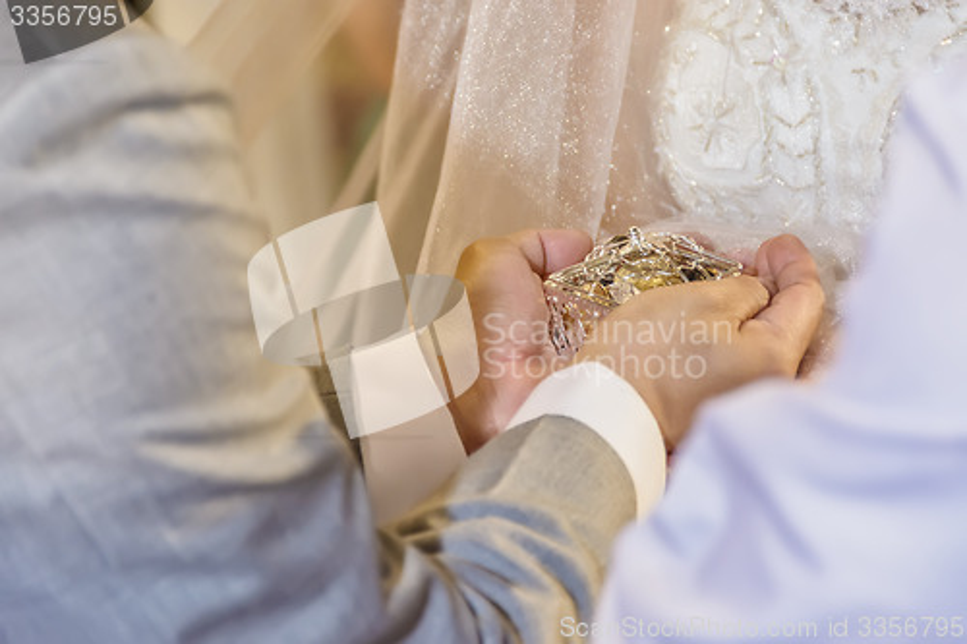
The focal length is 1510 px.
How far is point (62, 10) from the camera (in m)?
0.596
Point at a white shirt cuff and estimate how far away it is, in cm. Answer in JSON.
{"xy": [608, 420], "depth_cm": 70.6}
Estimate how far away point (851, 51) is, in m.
0.934
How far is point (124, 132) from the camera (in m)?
0.583
